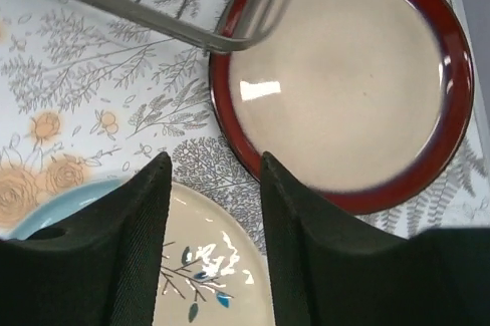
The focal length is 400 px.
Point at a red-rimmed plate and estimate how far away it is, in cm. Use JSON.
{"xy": [354, 91], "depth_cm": 30.5}
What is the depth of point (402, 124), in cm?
30.3
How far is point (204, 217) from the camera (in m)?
0.285
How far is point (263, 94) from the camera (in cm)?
30.3
